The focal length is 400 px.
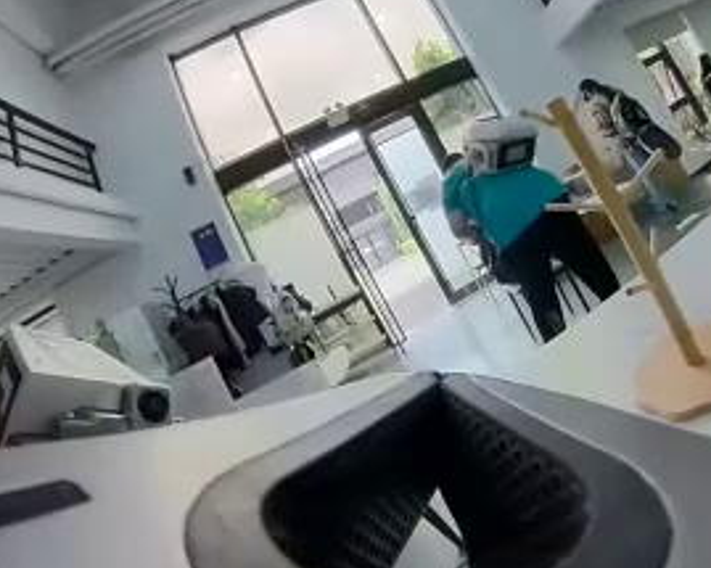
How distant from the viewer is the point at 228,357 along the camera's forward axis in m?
4.076

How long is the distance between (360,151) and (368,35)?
1.538 m

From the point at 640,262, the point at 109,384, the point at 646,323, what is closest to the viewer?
the point at 109,384

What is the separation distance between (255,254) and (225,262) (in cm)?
32.9

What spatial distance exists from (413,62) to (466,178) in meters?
3.423

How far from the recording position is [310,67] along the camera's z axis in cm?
440.7

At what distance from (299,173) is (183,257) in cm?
158.3

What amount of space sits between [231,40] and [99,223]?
103.47 inches

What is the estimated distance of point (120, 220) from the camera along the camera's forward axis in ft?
13.941

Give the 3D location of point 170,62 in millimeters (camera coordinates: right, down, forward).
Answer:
(-2387, -2558, 4345)

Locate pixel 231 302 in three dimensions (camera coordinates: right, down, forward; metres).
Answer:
(-1.246, 0.205, 4.139)

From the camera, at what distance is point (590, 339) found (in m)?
0.575

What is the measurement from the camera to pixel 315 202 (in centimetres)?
451.4

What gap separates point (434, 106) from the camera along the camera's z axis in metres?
4.435

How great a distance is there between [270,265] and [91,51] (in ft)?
10.869

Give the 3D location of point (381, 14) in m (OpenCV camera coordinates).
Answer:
(0.212, -3.382, 4.331)

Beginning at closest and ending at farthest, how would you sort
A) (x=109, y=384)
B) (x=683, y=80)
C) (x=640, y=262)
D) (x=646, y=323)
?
(x=109, y=384), (x=640, y=262), (x=646, y=323), (x=683, y=80)

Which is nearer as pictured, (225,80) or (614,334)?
(614,334)

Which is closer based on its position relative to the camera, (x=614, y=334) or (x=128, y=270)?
(x=614, y=334)

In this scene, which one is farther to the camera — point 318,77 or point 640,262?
point 318,77

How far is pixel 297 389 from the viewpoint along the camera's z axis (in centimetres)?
150.4

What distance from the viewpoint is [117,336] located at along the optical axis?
404.4cm

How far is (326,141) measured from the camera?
4.483 m
